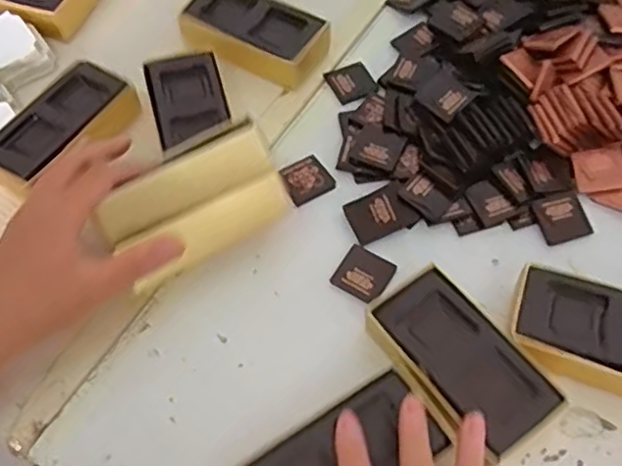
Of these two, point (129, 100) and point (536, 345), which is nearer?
point (536, 345)

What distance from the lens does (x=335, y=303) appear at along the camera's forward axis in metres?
0.426

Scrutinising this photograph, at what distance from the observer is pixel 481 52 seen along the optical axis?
0.514 metres

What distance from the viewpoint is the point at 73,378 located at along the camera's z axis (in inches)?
15.95

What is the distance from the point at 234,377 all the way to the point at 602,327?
0.735 ft

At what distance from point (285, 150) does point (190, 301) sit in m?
0.142

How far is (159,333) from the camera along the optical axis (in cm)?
42.1

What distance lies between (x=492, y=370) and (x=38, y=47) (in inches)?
17.04

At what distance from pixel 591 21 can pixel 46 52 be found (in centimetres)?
43.9

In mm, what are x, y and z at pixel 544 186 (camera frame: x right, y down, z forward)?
(164, -32, 464)

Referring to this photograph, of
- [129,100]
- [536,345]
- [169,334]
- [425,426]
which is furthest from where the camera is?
[129,100]

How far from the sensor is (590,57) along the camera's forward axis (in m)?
0.498

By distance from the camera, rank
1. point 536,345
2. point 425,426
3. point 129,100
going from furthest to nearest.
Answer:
point 129,100 → point 536,345 → point 425,426

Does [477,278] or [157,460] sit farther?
[477,278]

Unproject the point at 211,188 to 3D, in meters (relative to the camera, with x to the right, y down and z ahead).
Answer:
(-0.062, -0.027, 0.402)

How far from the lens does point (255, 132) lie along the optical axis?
398 mm

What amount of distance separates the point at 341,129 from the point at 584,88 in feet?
0.584

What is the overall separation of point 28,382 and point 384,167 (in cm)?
28.1

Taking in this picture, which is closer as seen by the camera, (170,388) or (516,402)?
(516,402)

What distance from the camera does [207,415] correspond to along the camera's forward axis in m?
0.390

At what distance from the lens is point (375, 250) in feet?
1.468

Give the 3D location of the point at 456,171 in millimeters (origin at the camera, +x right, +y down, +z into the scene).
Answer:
(104, -44, 469)

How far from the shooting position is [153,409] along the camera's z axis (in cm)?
39.2
